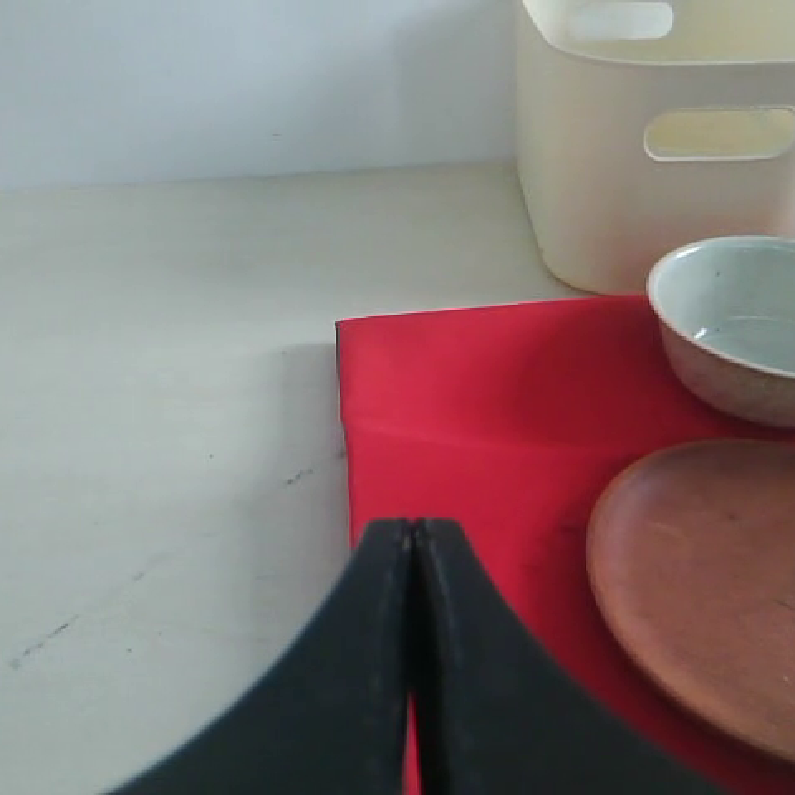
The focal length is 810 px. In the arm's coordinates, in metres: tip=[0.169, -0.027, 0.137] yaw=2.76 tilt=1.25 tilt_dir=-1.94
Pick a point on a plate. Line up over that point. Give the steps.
Plate: at (777, 598)
Going straight down, the gripper lands: below the image
Offset right in the image: about 0.127 m
Offset up in the image: about 0.105 m
Image right, in the arm's axes = (cos(yaw), sin(yaw)) = (cos(2.76), sin(2.76)) = (-0.928, 0.372)
Image up, in the arm's axes = (-sin(yaw), cos(yaw)) = (-0.372, -0.928)
Move = offset right * image right + offset up * image up = 0.127 * (-0.928, 0.372) + 0.105 * (-0.372, -0.928) = (-0.157, -0.050) m
Target = tip + move = (0.169, -0.027) + (-0.157, -0.050) = (0.012, -0.077) m
Length of the move = sqrt((-0.157)^2 + (-0.050)^2) = 0.165 m
Lined up before moving (within 0.02 m)? 0.165 >= 0.02, so no
